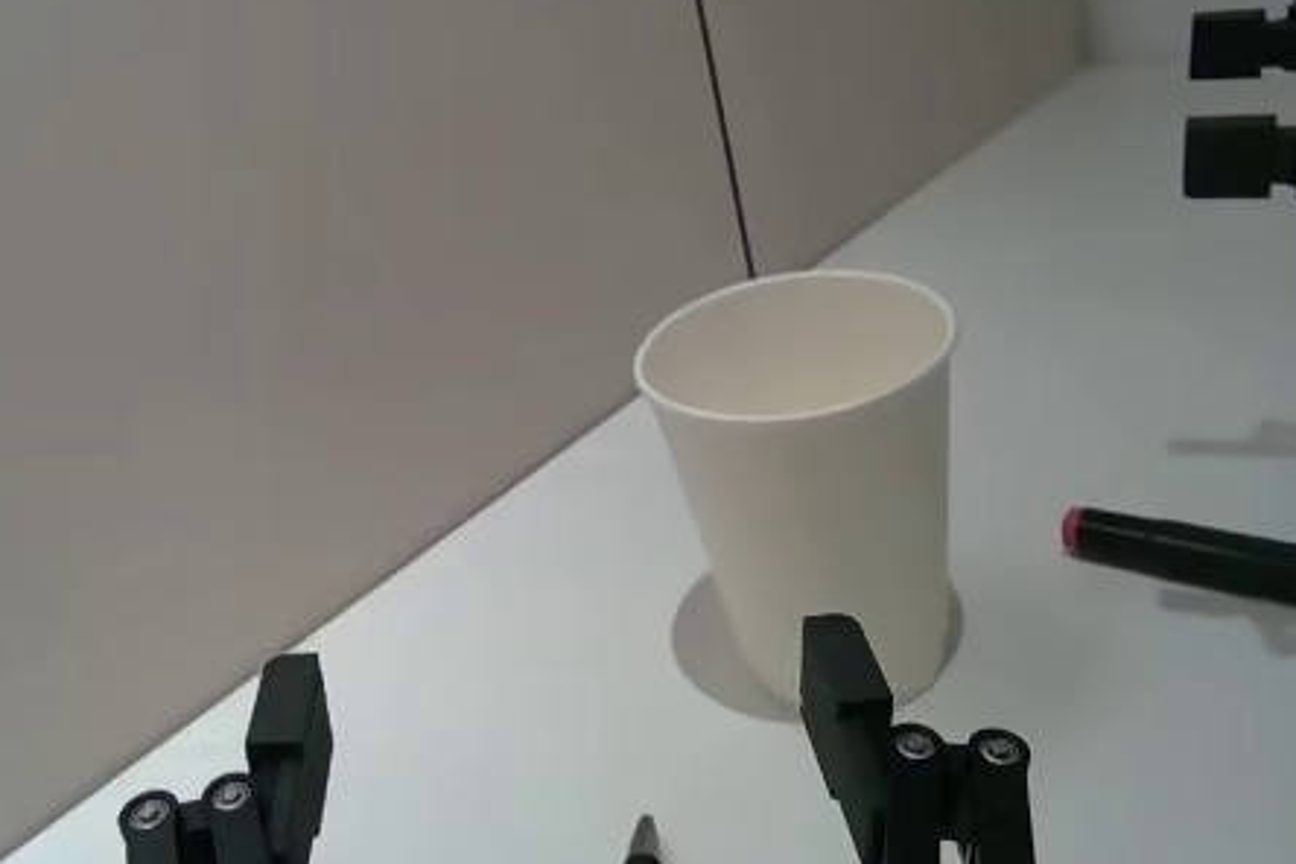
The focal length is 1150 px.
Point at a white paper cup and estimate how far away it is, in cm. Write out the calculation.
Location: (795, 389)
Edges: (795, 275), (795, 704)
Size in pixels = 704 - 275 = 429 px
Physical size ≈ 12.4 cm
Distance from the camera = focal length · physical size / size in pixels = 1150 · 12.4 / 429 = 33.2 cm
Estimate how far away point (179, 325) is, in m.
0.384
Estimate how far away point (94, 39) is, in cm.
35.4
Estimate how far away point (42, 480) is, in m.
0.359
